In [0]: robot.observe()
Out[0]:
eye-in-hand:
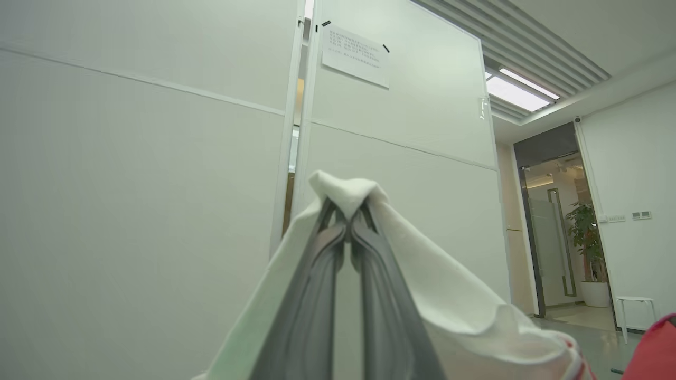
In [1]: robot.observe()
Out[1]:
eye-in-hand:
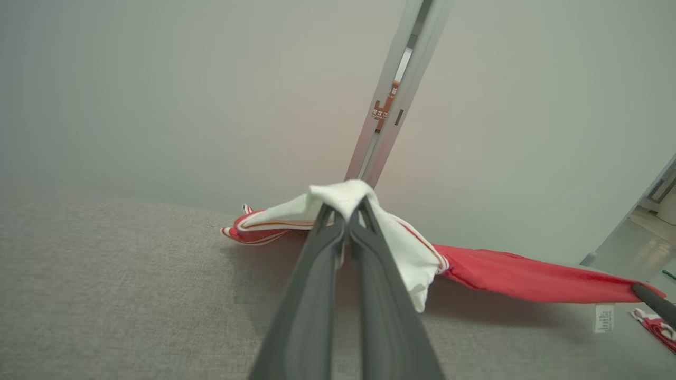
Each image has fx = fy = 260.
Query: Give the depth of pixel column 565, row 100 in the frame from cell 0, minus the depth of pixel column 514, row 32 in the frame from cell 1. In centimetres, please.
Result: 248
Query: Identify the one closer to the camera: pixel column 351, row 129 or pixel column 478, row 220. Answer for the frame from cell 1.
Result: pixel column 351, row 129
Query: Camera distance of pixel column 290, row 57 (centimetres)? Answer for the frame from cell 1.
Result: 47
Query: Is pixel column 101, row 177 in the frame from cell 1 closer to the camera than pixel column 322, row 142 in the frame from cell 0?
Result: yes
